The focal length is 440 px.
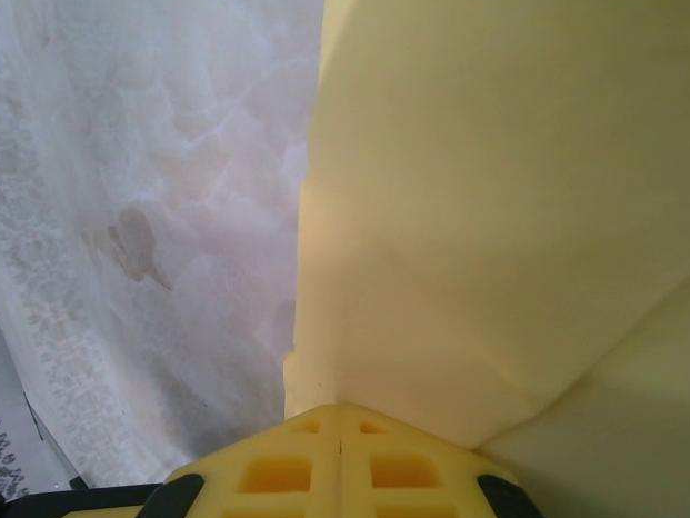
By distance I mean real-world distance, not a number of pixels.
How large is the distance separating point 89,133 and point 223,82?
84mm

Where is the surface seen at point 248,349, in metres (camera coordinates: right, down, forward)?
(-0.025, 0.024, 0.113)

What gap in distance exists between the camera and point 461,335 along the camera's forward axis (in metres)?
0.066

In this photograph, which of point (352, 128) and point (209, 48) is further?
point (209, 48)

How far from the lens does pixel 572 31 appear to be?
0.146ft

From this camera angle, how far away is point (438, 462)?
67 mm

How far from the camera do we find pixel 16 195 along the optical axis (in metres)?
0.248

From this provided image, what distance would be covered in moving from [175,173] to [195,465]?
0.074 metres

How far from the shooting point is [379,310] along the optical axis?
0.075m

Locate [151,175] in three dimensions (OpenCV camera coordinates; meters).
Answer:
(-0.054, -0.024, 0.122)

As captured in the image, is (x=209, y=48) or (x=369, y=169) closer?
(x=369, y=169)

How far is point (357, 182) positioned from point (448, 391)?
0.120 feet

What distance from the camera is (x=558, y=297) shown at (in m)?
0.054

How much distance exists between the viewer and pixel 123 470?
27.1cm

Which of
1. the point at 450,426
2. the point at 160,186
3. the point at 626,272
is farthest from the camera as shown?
the point at 160,186

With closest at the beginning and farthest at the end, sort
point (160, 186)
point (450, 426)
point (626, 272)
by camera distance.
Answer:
point (626, 272) < point (450, 426) < point (160, 186)

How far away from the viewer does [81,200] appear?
0.171 metres

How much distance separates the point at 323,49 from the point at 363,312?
1.73 inches

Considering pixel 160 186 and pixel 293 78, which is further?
pixel 160 186

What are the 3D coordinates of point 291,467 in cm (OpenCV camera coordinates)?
(-0.9, 3.4, 7.0)

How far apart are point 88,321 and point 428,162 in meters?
0.220

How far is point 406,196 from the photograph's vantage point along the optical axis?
0.212 ft
